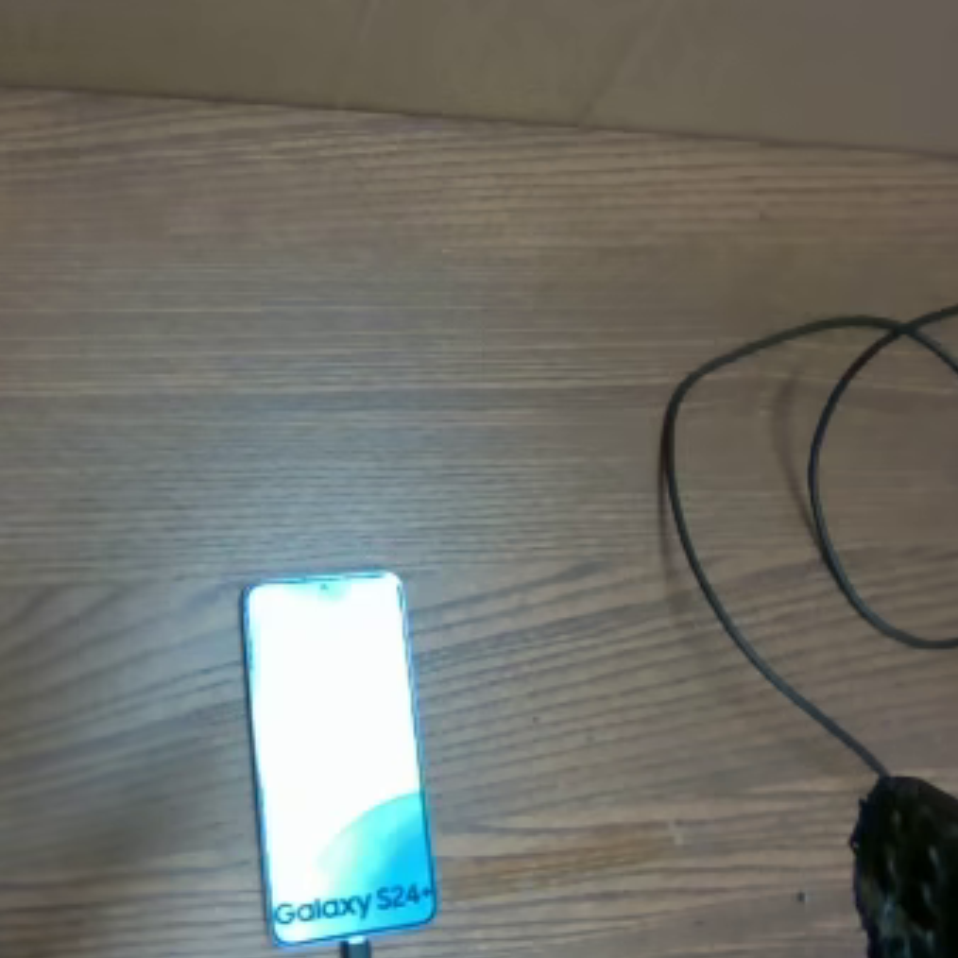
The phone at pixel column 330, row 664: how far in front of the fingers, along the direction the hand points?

0.276 m

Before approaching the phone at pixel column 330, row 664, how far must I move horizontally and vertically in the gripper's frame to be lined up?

left 0.011 m; down 0.178 m

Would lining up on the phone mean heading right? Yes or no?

no

